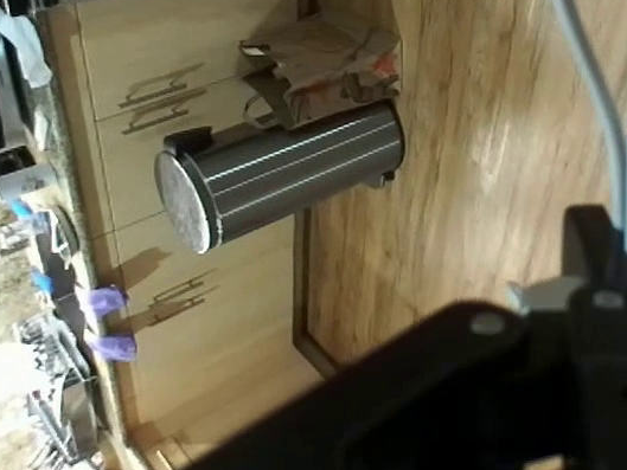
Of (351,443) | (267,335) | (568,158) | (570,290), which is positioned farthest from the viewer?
(267,335)

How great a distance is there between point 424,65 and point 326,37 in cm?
29.4

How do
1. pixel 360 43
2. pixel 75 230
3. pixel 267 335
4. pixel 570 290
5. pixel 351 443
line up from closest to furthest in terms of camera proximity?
pixel 351 443
pixel 570 290
pixel 360 43
pixel 75 230
pixel 267 335

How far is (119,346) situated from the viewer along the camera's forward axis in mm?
2987

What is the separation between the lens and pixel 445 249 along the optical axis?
2.671m

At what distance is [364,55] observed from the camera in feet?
7.895

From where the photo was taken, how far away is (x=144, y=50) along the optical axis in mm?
2361

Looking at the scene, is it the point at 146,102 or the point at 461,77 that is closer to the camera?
the point at 461,77

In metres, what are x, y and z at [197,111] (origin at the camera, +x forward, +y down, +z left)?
(2.589, -0.359, 0.327)

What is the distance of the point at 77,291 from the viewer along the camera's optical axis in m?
2.913

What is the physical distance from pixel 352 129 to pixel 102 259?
85.1 centimetres

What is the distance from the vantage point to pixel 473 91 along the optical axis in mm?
2257

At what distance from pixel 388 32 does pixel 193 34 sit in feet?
1.747

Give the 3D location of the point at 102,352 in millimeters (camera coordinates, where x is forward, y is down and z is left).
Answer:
(2979, 372, 660)

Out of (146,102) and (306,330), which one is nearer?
(146,102)

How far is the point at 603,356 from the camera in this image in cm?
10.5

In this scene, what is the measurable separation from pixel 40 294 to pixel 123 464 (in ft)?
2.403

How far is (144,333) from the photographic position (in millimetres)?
3062

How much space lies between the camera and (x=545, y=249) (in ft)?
7.488

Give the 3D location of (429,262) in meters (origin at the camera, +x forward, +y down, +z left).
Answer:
(2.775, 0.088, -0.373)

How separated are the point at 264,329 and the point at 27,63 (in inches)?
63.49

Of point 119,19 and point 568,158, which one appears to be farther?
point 119,19

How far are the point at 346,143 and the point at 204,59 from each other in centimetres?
45.8
